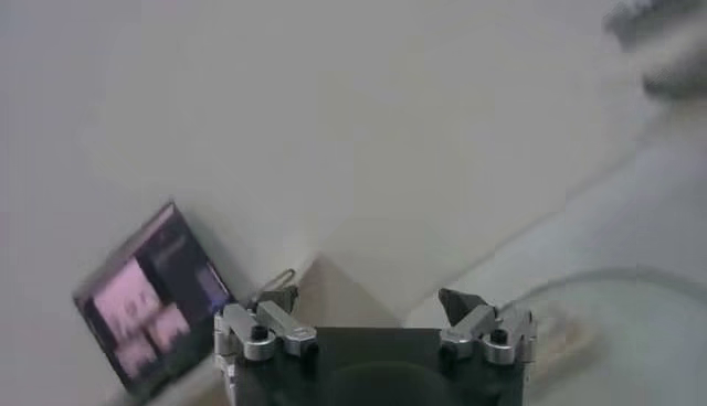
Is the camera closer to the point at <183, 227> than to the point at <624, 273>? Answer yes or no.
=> No.
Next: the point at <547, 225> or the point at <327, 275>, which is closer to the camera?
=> The point at <547, 225>.
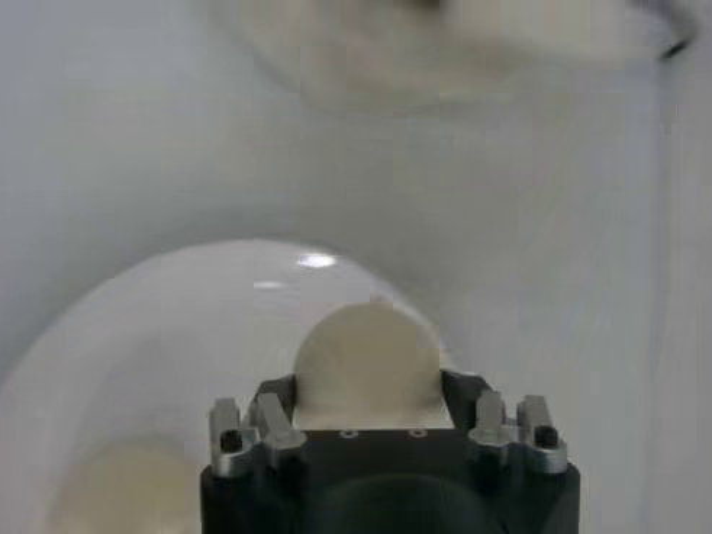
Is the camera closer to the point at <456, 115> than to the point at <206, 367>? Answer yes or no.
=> No.
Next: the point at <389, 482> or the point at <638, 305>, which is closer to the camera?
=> The point at <389, 482>.
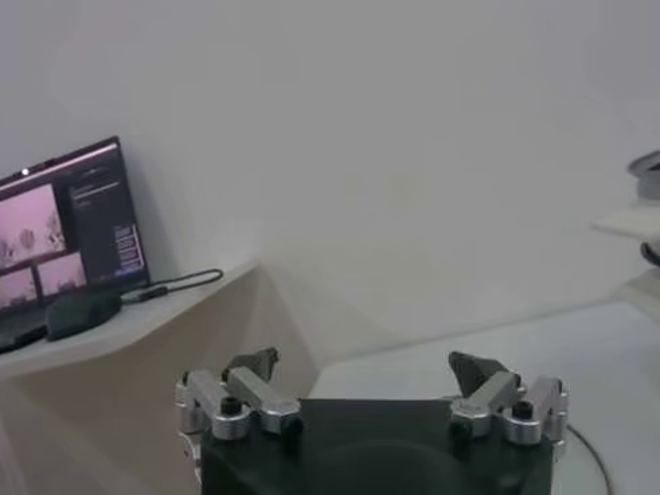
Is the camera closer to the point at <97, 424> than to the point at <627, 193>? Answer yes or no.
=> No.
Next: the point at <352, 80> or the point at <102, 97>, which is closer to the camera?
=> The point at <352, 80>.
